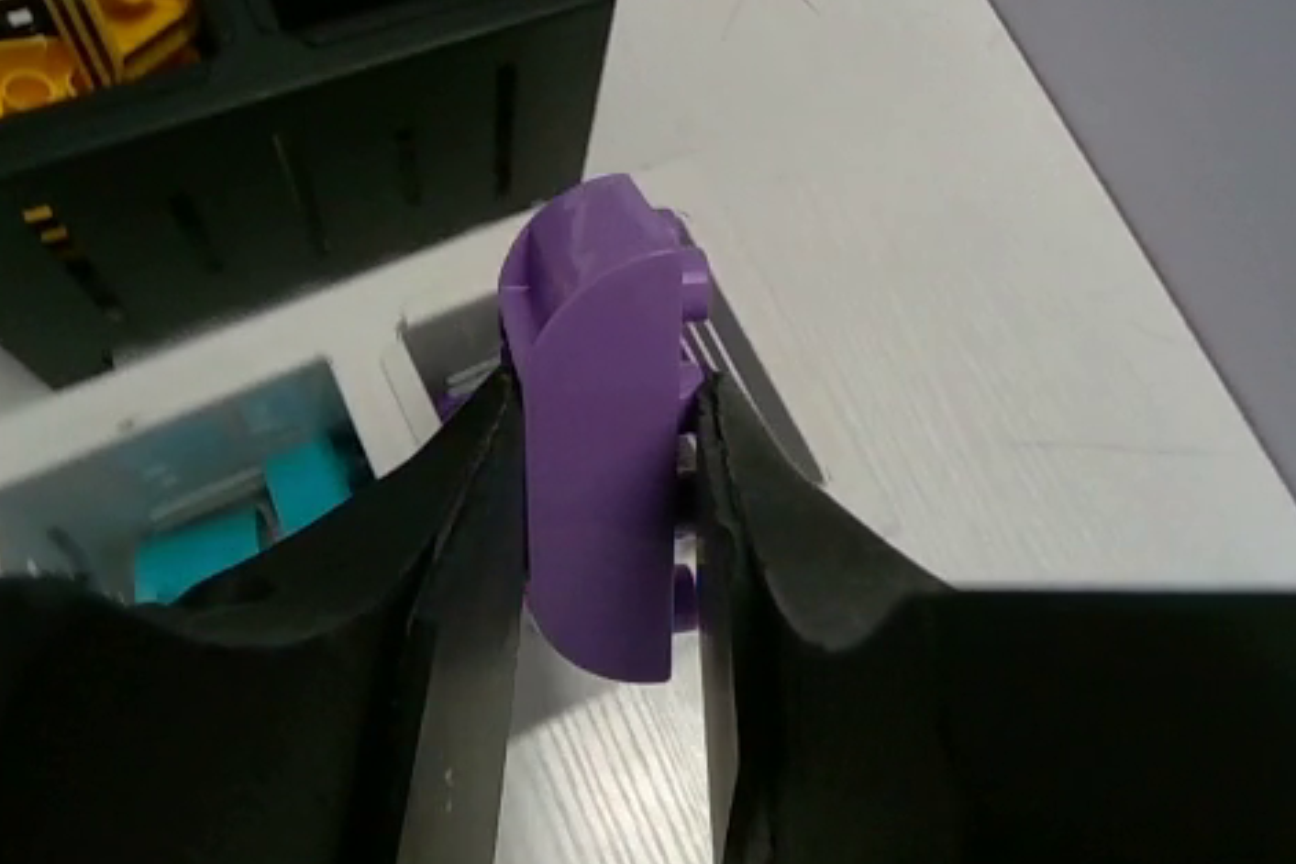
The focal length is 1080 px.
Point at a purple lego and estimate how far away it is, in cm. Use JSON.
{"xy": [603, 276], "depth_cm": 12.5}
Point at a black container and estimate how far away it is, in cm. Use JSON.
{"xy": [408, 6], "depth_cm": 28.1}
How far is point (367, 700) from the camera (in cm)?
6.2
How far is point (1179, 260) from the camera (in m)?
0.434
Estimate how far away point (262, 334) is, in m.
0.242
